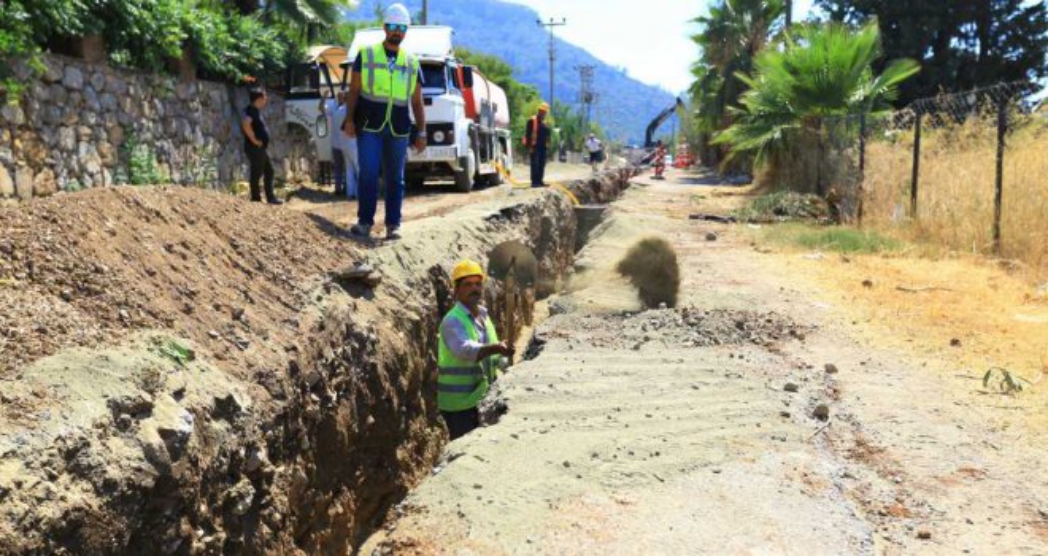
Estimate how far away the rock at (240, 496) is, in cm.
393.9
